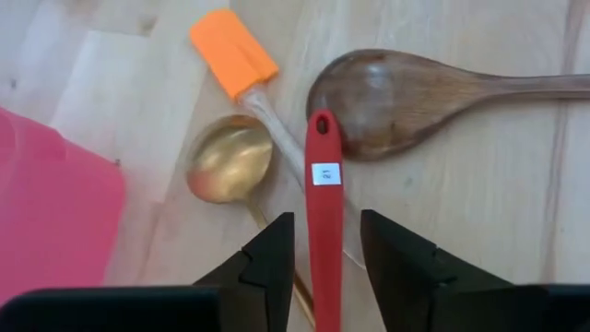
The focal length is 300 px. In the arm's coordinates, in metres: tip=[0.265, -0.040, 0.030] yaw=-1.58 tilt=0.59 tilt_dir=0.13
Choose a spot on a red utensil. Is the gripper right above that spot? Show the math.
Red utensil: at (324, 188)
Where the gripper would land: (325, 224)
Offset right in the image ≈ 0.001 m
Offset up in the image ≈ 0.016 m
Image right, in the arm's axes = (cos(yaw), sin(yaw)) = (cos(-1.58), sin(-1.58)) = (-0.009, -1.000)
Image up, in the arm's axes = (-sin(yaw), cos(yaw)) = (1.000, -0.009)
Move = offset right × image right + offset up × image up = 0.001 × (-0.009, -1.000) + 0.016 × (1.000, -0.009) = (0.016, -0.001) m
New position = tip + move = (0.265, -0.040) + (0.016, -0.001) = (0.281, -0.041) m
Distance to move = √(0.016² + (-0.001)²) = 0.016 m
Lined up (within 0.02 m)? 0.016 < 0.02, so yes
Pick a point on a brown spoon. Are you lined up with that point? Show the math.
Brown spoon: at (394, 93)
Where the gripper would land: (325, 224)
Offset right in the image ≈ 0.035 m
Offset up in the image ≈ 0.064 m
Image right, in the arm's axes = (cos(yaw), sin(yaw)) = (cos(-1.58), sin(-1.58)) = (-0.009, -1.000)
Image up, in the arm's axes = (-sin(yaw), cos(yaw)) = (1.000, -0.009)
Move = offset right × image right + offset up × image up = 0.035 × (-0.009, -1.000) + 0.064 × (1.000, -0.009) = (0.064, -0.036) m
New position = tip + move = (0.265, -0.040) + (0.064, -0.036) = (0.329, -0.076) m
Distance to move = √(0.064² + (-0.036)²) = 0.073 m
Lined up (within 0.02 m)? 0.073 ≥ 0.02, so no
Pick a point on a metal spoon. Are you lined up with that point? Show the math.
Metal spoon: at (232, 151)
Where the gripper would land: (325, 224)
Offset right in the image ≈ -0.049 m
Offset up in the image ≈ 0.041 m
Image right, in the arm's axes = (cos(yaw), sin(yaw)) = (cos(-1.58), sin(-1.58)) = (-0.009, -1.000)
Image up, in the arm's axes = (-sin(yaw), cos(yaw)) = (1.000, -0.009)
Move = offset right × image right + offset up × image up = -0.049 × (-0.009, -1.000) + 0.041 × (1.000, -0.009) = (0.041, 0.049) m
New position = tip + move = (0.265, -0.040) + (0.041, 0.049) = (0.306, 0.009) m
Distance to move = √(0.041² + 0.049²) = 0.064 m
Lined up (within 0.02 m)? 0.064 ≥ 0.02, so no
